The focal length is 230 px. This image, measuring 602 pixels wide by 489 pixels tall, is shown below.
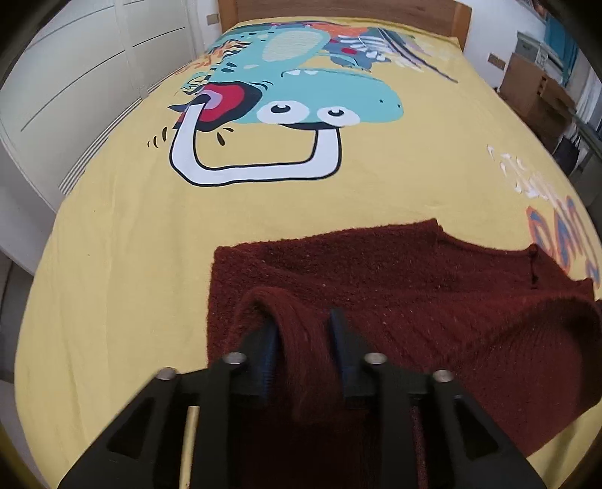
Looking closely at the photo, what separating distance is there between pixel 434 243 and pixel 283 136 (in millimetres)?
239

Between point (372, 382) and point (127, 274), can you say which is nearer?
point (372, 382)

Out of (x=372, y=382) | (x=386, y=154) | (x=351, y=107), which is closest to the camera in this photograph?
(x=372, y=382)

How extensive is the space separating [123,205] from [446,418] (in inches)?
15.18

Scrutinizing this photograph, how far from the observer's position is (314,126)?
0.31 meters

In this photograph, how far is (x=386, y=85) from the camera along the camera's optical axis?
0.42 m

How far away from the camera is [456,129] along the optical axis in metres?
0.33

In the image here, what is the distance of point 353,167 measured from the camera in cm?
26.4

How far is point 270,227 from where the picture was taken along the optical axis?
22.6cm

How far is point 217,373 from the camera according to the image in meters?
0.07

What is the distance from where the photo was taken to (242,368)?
7.1 cm

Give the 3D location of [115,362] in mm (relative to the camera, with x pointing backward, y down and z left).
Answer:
(-163, 113, 194)

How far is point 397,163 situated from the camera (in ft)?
0.88

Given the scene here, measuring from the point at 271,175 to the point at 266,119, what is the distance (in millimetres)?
139

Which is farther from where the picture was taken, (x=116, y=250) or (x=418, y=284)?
(x=116, y=250)

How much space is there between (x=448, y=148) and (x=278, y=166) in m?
0.28

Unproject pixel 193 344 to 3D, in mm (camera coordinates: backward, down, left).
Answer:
(-176, 79, 94)
